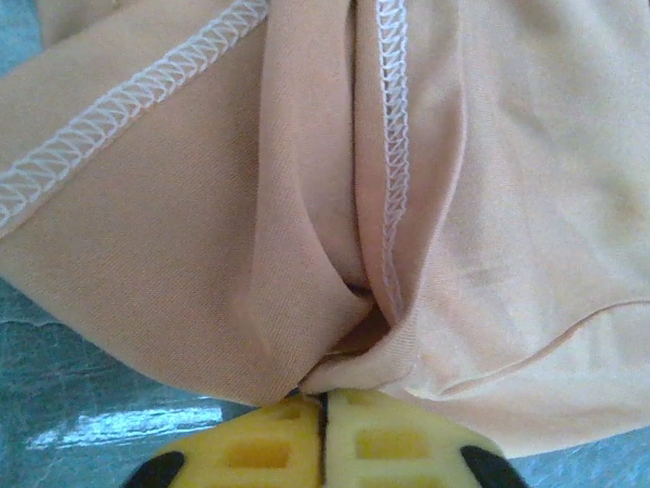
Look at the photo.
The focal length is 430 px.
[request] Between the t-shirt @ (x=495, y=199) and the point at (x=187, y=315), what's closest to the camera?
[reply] The closer one is the point at (x=187, y=315).
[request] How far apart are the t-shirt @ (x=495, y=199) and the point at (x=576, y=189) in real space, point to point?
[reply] Just about 0.053 m.
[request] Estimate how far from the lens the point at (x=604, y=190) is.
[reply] Roughly 0.169 m from the viewpoint.
